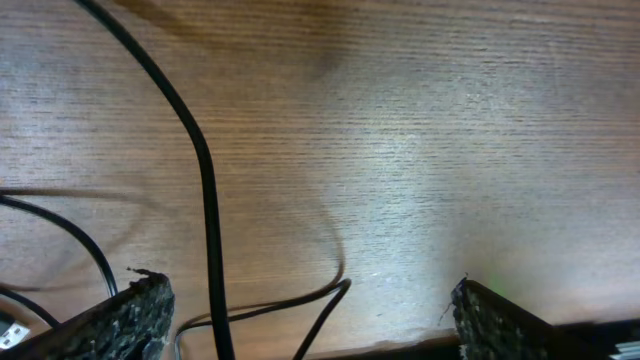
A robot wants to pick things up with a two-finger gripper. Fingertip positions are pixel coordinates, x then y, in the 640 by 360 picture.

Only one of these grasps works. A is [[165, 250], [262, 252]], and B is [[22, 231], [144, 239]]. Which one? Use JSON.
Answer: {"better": "A", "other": "misses"}

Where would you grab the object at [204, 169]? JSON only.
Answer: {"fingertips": [[177, 245], [250, 238]]}

